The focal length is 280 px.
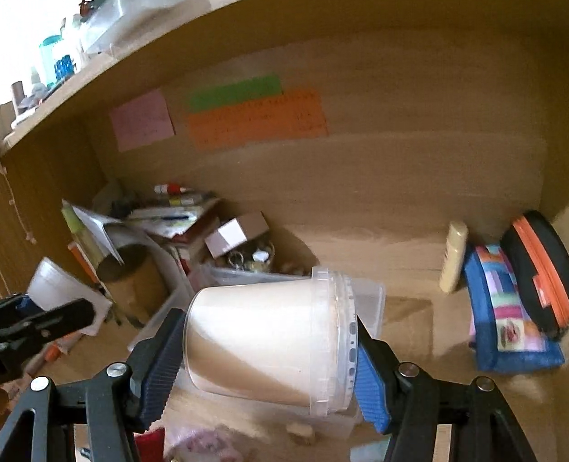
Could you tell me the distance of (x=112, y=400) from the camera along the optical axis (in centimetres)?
5.1

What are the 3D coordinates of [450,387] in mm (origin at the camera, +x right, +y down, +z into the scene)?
(53, 47, 65)

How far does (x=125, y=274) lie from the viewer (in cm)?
33.1

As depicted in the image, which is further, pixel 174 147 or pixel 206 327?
pixel 174 147

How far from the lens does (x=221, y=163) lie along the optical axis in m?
0.399

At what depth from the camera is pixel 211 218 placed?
0.413 metres

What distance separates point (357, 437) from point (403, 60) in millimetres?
394

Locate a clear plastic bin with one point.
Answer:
(372,302)

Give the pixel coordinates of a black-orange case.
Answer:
[540, 270]

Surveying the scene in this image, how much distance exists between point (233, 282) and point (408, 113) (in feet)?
1.010

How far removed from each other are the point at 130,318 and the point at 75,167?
31.5 centimetres

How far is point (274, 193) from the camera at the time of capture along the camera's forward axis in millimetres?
399

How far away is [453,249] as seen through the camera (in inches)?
11.76

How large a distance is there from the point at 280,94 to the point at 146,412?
0.344 meters

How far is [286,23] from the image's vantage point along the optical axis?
0.595ft

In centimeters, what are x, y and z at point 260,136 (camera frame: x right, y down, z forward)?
(-3.0, -12.6, 35.9)

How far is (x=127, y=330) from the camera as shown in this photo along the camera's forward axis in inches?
14.85

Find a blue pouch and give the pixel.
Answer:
(504, 320)

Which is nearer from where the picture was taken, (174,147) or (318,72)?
(318,72)

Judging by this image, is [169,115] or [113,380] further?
[169,115]

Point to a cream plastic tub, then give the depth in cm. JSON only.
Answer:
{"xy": [270, 342], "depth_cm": 9.0}

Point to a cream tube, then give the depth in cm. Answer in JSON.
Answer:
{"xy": [452, 257], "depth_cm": 30.3}
